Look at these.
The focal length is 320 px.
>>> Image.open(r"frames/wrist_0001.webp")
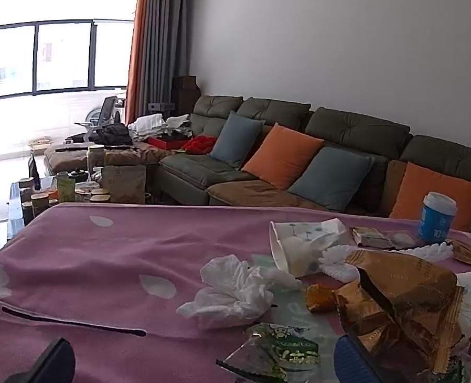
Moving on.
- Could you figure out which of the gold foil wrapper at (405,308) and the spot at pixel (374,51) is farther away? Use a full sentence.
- For the gold foil wrapper at (405,308) versus the spot at pixel (374,51), the deeper object is the spot at pixel (374,51).
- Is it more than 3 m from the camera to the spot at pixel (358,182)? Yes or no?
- no
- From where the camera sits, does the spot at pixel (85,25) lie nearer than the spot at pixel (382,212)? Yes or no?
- no
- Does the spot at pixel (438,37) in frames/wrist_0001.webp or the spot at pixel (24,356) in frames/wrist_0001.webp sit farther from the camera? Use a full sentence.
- Measured from the camera, the farther of the spot at pixel (438,37) in frames/wrist_0001.webp and the spot at pixel (24,356) in frames/wrist_0001.webp is the spot at pixel (438,37) in frames/wrist_0001.webp.
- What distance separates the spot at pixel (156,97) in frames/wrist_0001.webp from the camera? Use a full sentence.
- From where the picture was taken, the spot at pixel (156,97) in frames/wrist_0001.webp is about 3.59 m away.
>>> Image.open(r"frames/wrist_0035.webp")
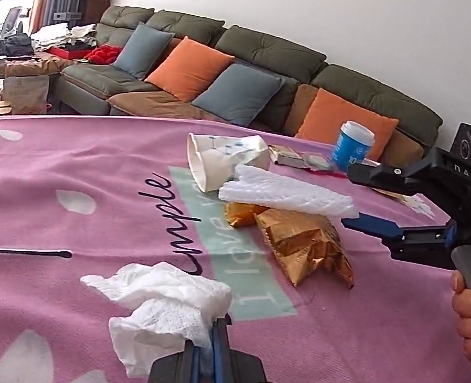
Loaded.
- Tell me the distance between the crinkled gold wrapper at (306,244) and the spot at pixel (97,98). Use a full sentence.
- The Euclidean distance from the crinkled gold wrapper at (306,244) to the spot at pixel (97,98) measures 1.77 m.
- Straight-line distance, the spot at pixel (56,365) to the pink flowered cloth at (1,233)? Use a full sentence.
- A straight line from the spot at pixel (56,365) to the pink flowered cloth at (1,233) would be 0.10 m long.
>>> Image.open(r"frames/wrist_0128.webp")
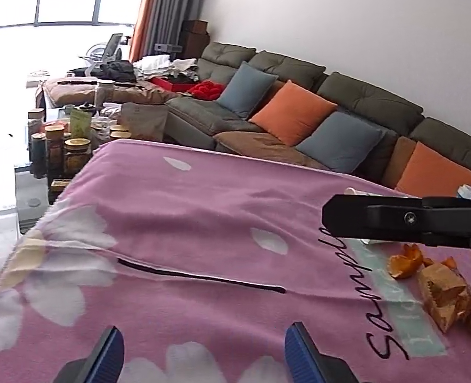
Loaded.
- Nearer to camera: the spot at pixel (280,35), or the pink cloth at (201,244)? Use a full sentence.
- Between the spot at pixel (280,35) and the pink cloth at (201,244), the one more in the foreground is the pink cloth at (201,244).
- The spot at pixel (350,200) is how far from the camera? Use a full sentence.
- Looking through the camera, the spot at pixel (350,200) is about 0.14 m away.
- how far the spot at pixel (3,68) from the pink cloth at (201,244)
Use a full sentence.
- The vector from the spot at pixel (3,68) to the pink cloth at (201,244) has a length of 4.74 m.
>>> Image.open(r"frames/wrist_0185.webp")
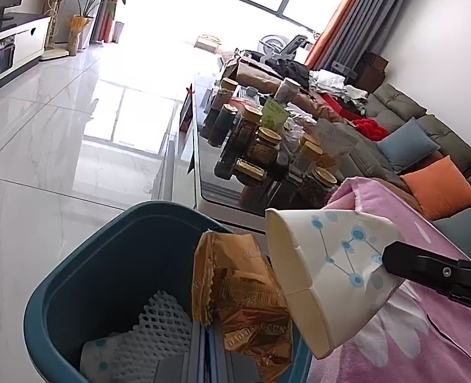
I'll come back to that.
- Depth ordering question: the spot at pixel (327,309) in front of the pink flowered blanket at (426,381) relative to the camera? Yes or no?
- yes
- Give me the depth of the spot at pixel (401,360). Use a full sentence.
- The spot at pixel (401,360) lies at roughly 0.18 m from the camera.
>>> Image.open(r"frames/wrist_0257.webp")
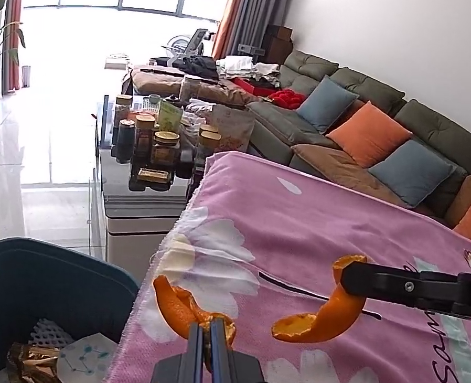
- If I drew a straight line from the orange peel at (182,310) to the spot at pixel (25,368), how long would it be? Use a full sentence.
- The distance of the orange peel at (182,310) from the spot at pixel (25,368) is about 0.21 m.
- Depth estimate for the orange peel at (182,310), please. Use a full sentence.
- From the lens, the orange peel at (182,310) is about 0.14 m away.
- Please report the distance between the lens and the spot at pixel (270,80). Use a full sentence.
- The spot at pixel (270,80) has a depth from the camera of 2.78 m.
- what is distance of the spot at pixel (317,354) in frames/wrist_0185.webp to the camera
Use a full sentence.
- Looking through the camera, the spot at pixel (317,354) in frames/wrist_0185.webp is about 0.14 m away.
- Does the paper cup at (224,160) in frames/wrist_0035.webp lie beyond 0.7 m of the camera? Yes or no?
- no
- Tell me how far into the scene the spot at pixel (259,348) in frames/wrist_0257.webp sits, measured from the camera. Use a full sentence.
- Along the camera's viewing axis, the spot at pixel (259,348) in frames/wrist_0257.webp is 0.19 m out.
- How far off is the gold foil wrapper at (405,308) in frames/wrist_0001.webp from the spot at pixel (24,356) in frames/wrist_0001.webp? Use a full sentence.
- The straight-line distance between the spot at pixel (24,356) in frames/wrist_0001.webp and the gold foil wrapper at (405,308) in frames/wrist_0001.webp is 0.26 m.
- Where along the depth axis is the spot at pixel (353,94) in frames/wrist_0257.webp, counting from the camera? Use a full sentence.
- The distance from the camera to the spot at pixel (353,94) in frames/wrist_0257.webp is 2.09 m.
